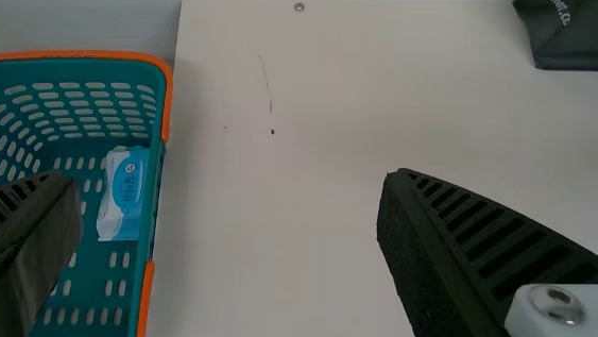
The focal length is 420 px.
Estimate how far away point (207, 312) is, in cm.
40.8
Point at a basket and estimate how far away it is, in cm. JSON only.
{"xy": [4, 118], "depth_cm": 53.9}
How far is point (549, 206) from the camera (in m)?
0.460
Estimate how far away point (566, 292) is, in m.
0.063
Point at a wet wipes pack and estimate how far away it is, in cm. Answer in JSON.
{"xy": [120, 212], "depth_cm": 54.6}
